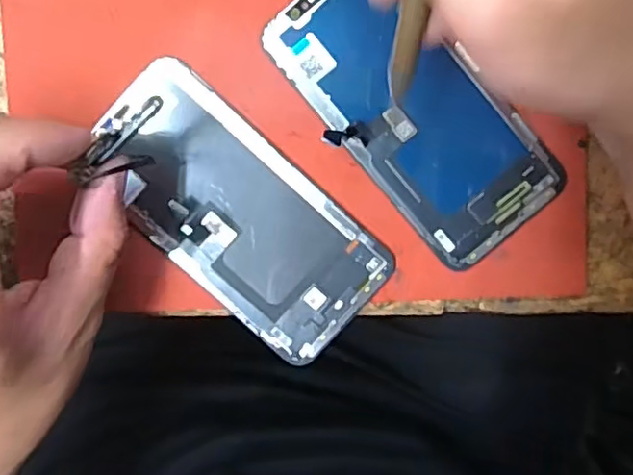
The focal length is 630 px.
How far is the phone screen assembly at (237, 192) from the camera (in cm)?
27.8
